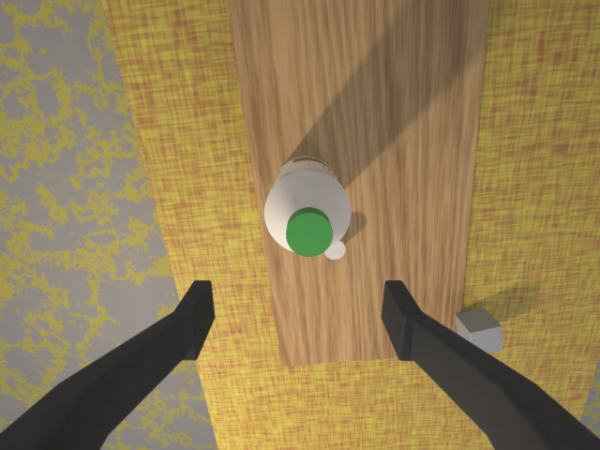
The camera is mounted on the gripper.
[INFO] end effector lateral offset to the bottle @ x=307, y=199: Right by 6 mm
[INFO] jaw tip to the cube @ x=480, y=329 distance: 326 mm
[INFO] gripper translation to point x=302, y=211: Right by 3 mm, up by 14 mm, forward by 78 mm
[INFO] the bottle @ x=307, y=199 up/down from approach axis (gripper frame): Up by 18 mm
[INFO] the cap @ x=336, y=250 lateral offset from jaws: Right by 42 mm
[INFO] jaws-to-point x=285, y=304 translation: Left by 17 mm, down by 151 mm, forward by 222 mm
